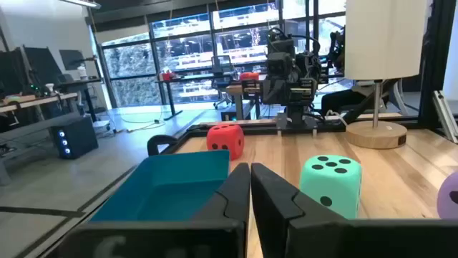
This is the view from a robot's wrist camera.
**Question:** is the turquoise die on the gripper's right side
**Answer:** yep

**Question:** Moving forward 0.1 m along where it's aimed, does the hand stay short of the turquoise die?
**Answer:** yep

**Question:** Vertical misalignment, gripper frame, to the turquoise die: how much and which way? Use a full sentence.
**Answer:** Relative to where the jaws point in the wrist view, the turquoise die is 0.116 m down.

